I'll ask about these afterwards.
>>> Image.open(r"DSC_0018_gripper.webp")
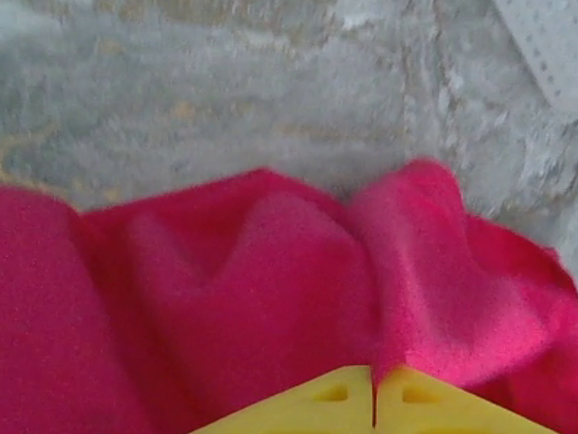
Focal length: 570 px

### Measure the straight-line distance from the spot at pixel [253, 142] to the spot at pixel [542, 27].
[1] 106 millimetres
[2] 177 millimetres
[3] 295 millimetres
2

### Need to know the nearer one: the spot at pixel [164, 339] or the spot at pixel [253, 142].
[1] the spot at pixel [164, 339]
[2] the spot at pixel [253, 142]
1

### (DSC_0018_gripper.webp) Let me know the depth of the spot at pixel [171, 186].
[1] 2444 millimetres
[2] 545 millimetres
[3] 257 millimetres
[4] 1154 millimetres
3

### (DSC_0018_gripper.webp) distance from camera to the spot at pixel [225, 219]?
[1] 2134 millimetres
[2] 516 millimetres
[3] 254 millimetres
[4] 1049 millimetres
3

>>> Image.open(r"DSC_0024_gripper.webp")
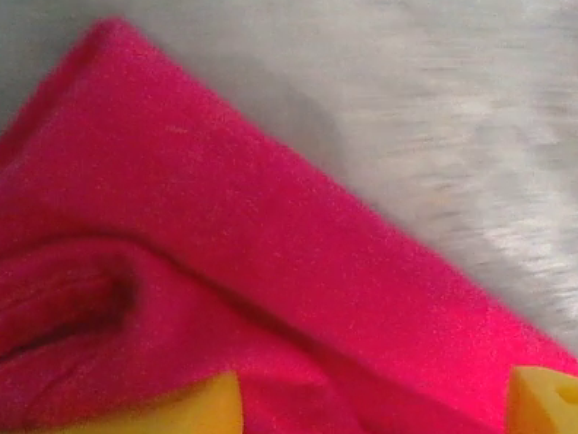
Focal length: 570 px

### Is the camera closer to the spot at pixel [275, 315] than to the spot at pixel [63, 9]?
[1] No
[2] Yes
1

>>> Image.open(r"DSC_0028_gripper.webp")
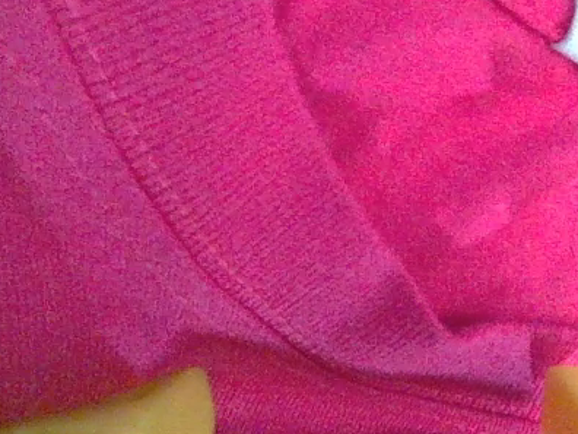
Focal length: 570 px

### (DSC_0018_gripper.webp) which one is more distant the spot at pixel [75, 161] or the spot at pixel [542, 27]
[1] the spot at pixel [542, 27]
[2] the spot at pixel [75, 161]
1

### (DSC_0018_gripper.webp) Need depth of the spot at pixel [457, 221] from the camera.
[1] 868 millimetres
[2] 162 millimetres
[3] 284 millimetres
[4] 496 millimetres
3

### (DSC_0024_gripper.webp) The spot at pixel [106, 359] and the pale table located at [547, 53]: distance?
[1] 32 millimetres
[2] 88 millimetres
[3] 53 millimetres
2

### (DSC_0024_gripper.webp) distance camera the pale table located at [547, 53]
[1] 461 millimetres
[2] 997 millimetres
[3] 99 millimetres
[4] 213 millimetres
3

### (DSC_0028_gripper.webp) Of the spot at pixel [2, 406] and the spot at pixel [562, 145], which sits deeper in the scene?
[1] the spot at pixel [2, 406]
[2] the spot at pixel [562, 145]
2

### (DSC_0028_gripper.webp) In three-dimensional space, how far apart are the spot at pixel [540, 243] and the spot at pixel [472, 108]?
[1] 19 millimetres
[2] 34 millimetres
2

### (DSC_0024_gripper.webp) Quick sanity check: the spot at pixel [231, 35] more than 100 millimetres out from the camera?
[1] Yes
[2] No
2

